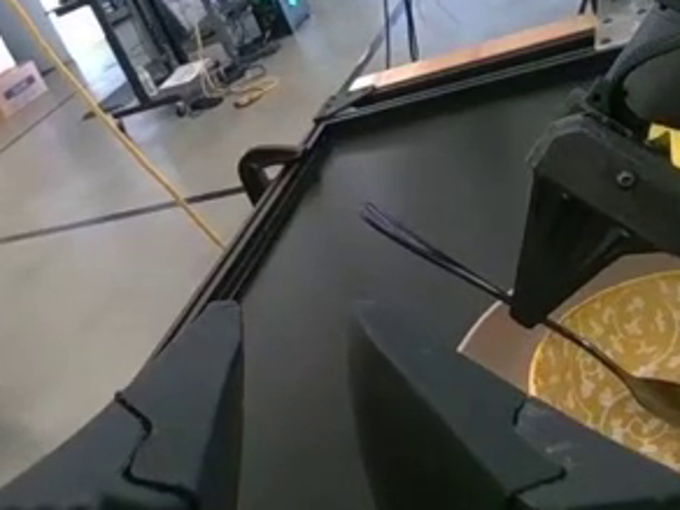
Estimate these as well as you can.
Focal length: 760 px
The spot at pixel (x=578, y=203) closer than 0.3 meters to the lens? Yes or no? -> Yes
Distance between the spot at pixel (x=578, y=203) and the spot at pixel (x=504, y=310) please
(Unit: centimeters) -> About 13.7 centimeters
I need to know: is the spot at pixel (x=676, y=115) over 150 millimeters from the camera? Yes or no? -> Yes
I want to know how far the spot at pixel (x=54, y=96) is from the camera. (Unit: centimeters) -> About 598.5 centimeters
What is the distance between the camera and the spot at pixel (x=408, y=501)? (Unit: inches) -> About 3.3 inches
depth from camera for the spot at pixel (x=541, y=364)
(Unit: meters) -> About 0.336 meters
